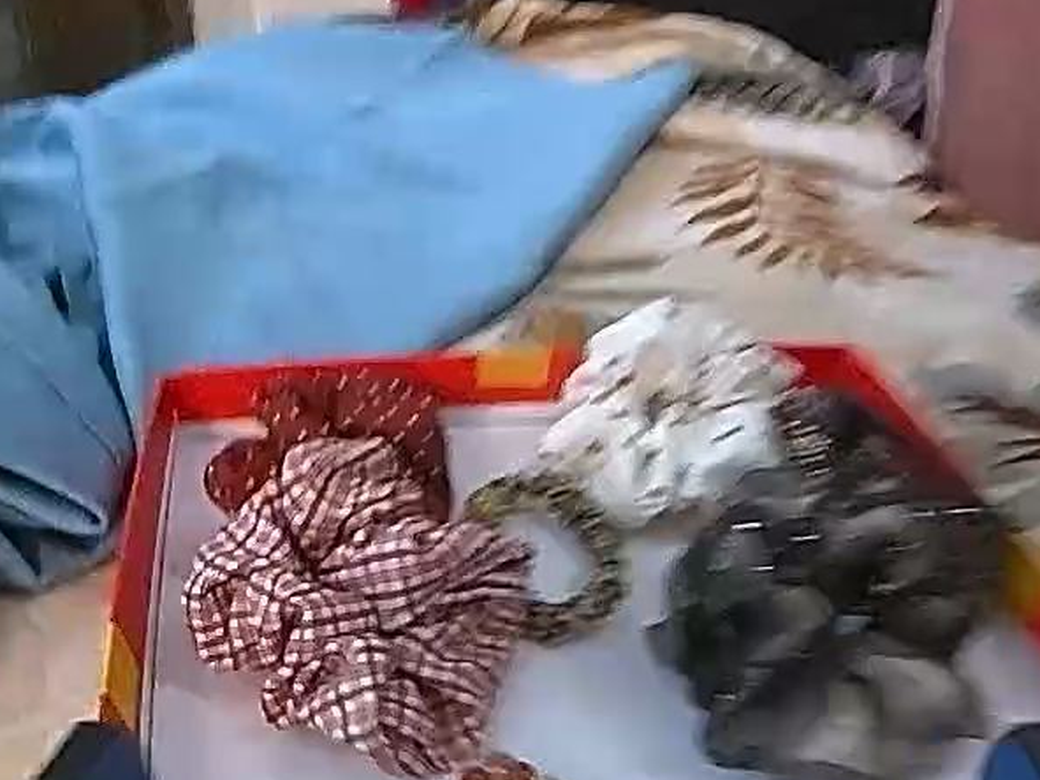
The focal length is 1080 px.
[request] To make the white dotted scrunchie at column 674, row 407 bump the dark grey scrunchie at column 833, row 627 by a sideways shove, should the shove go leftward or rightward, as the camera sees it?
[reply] Rightward.
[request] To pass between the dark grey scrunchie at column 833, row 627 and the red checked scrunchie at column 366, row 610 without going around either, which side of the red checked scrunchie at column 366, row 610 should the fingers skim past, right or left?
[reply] Right.
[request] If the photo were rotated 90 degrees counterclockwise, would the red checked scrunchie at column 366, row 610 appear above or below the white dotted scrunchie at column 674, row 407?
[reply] Below.
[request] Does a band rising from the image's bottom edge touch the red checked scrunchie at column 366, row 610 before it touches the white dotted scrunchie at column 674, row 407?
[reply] Yes.
